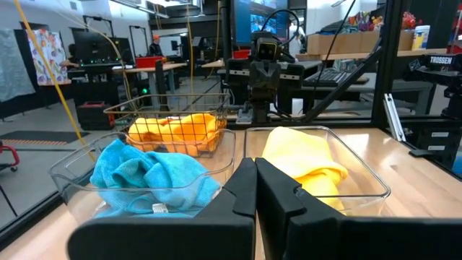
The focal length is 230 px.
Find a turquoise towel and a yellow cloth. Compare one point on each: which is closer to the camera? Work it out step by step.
Turquoise towel: at (128, 168), depth ~ 35.0 cm
Yellow cloth: at (297, 151), depth ~ 39.0 cm
Depths: 35.0 < 39.0
Answer: turquoise towel
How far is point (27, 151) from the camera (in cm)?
294.0
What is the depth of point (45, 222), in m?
0.376
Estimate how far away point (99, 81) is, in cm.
391.9
